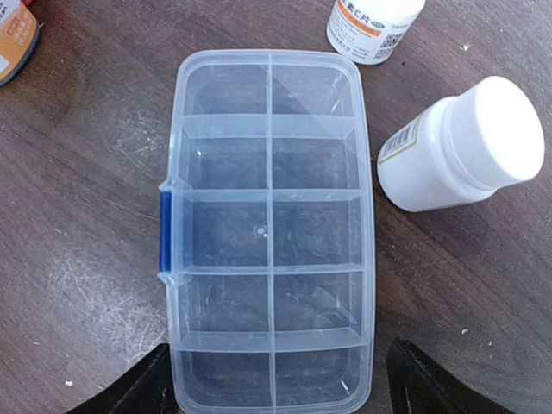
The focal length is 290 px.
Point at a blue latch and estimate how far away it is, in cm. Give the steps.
Pixel: (165, 228)
Edges: (164, 271), (165, 191)
Span in the image = √((165 - 164)² + (271 - 191)²) = 80 px
Physical span ≈ 2.4 cm
Distance = focal length · physical span / span in the image = 290 · 2.4 / 80 = 8.7 cm
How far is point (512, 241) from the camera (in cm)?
11.5
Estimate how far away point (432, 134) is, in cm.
7.2
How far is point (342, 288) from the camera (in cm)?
9.6
